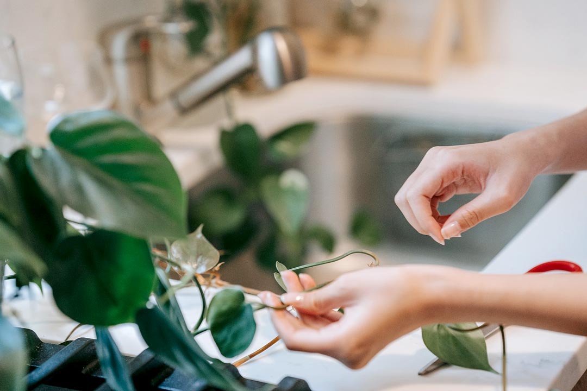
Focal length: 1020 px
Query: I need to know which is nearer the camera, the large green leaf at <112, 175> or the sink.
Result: large green leaf
